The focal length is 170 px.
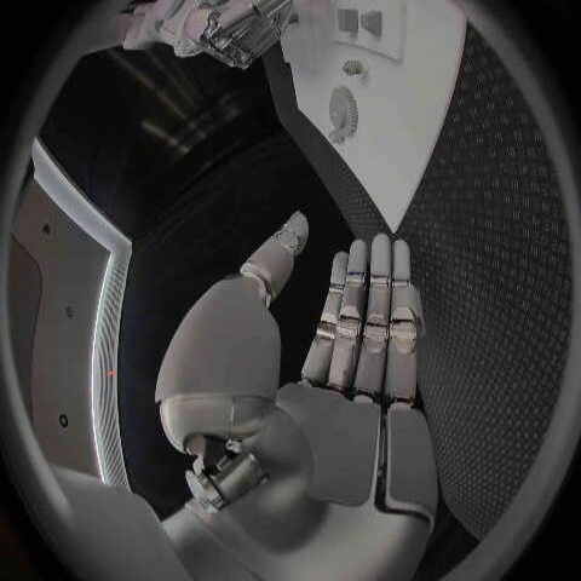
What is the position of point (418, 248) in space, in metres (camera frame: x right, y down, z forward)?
(0.158, -0.043, 0.172)

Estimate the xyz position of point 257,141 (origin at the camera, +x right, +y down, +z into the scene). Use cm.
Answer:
(-37.4, -125.8, 143.9)

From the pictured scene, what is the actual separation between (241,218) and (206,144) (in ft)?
3.286

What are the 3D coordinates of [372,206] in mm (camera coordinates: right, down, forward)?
(132, -114, 245)

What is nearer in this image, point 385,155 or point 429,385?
point 385,155

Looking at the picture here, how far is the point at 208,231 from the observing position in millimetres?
1083

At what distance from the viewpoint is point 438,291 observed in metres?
0.154

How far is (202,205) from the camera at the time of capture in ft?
4.042

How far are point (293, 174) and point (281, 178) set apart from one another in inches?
3.63

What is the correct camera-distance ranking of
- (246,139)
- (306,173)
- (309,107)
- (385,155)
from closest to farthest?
(385,155) < (309,107) < (306,173) < (246,139)

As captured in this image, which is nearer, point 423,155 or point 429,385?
point 423,155

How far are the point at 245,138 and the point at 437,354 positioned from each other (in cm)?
191.9

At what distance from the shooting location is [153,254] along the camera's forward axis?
1.196 metres

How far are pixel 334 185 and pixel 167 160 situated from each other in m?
1.915

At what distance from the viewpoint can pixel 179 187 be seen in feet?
4.770

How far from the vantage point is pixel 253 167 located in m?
1.254

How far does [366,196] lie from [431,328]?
0.198 m

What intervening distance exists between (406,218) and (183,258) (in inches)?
51.32

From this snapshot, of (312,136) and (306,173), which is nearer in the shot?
(312,136)

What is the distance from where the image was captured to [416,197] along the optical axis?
0.471 ft

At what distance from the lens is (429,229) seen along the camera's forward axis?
14.4 cm

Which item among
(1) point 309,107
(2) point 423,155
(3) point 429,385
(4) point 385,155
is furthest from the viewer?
(1) point 309,107

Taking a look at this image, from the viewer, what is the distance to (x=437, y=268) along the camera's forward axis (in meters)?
0.148
